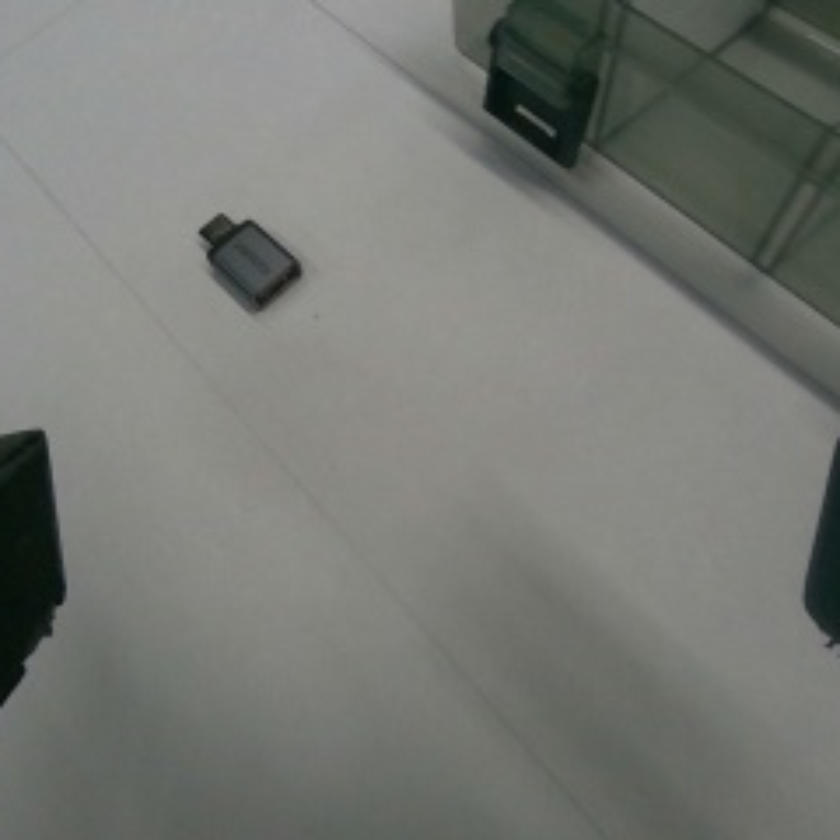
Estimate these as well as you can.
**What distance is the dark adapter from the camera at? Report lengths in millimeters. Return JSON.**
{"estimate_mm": 175}

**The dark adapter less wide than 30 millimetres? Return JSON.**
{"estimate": true}

